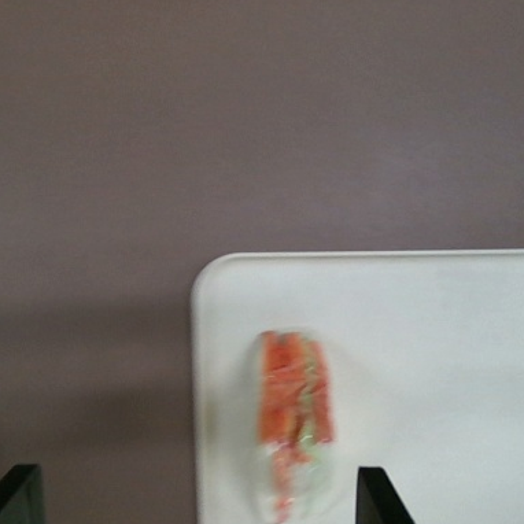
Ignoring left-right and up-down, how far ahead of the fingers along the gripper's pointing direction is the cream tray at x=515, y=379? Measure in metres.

0.236 m.

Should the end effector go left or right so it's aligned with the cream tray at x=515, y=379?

Right.

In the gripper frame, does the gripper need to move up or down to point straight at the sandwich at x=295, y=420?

Down.

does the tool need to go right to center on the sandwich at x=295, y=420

Yes.

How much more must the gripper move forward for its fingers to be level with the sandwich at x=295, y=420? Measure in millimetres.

189 mm.

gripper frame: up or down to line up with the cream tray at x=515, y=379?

Down.

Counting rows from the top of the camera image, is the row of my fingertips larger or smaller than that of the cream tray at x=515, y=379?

Larger.

